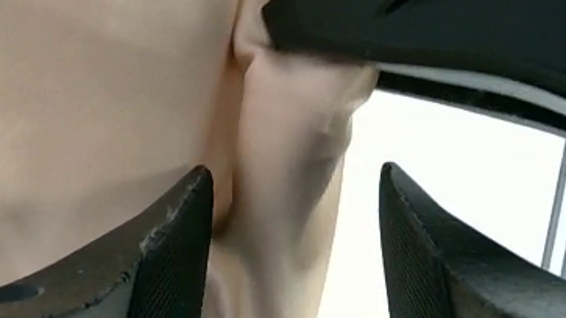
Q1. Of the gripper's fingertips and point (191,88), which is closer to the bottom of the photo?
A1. the gripper's fingertips

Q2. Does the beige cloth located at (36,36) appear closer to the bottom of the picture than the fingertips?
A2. no

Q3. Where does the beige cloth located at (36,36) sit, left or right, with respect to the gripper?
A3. left

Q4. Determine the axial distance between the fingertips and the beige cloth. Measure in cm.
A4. about 1.8 cm

